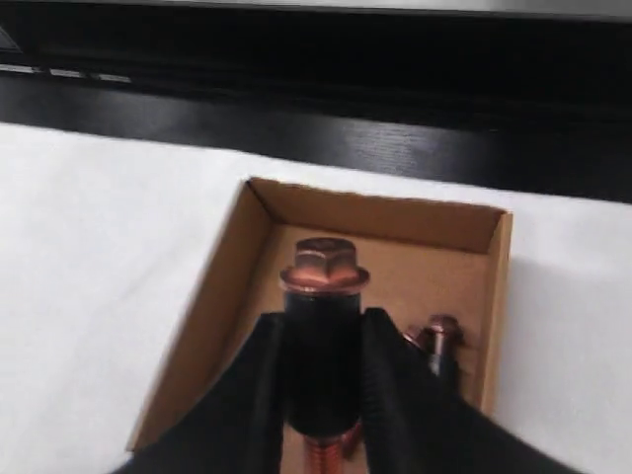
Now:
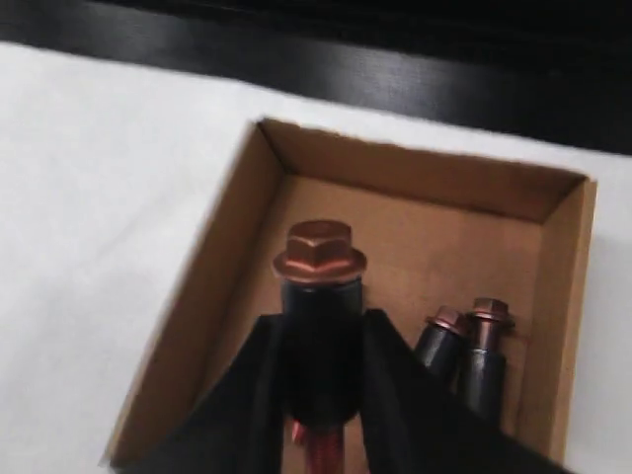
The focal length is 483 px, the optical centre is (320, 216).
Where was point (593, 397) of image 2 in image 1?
[531, 393]
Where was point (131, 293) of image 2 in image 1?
[145, 329]
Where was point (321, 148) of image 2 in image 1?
[298, 200]
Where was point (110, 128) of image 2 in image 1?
[127, 194]
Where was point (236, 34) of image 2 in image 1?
[231, 112]
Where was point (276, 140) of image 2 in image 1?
[263, 195]
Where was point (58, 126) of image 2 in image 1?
[84, 194]
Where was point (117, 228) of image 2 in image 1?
[133, 275]
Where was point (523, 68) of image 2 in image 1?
[466, 129]
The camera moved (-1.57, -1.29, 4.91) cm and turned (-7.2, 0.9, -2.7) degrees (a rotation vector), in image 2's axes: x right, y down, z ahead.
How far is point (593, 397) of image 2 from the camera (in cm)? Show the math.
Same point in image 1: (531, 393)
Lens distortion: small
Corrected for the turn = (531, 393) rotated by (7.2, -0.9, 2.7) degrees = (508, 335)
Disparity in x = 508 - 593 = -85 px
Pixels from centre = 508 - 320 = 188 px
Depth = (focal length * move right - pixels from centre * move ahead) / disparity = (483 * (-1.57) - 188 * 4.91) / (-85) = (-758.31 - 923.08) / (-85) = -1681.39 / (-85) = 19.8 cm
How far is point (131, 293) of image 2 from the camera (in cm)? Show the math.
Same point in image 1: (145, 329)
Lens distortion: small
Corrected for the turn = (145, 329) rotated by (7.2, -0.9, 2.7) degrees = (136, 259)
Disparity in y = 259 - 293 = -34 px
Pixels from centre = 259 - 216 = 43 px
Depth = (focal length * move down - pixels from centre * move ahead) / disparity = (483 * (-1.29) - 43 * 4.91) / (-34) = (-623.07 - 211.13) / (-34) = -834.2 / (-34) = 24.5 cm
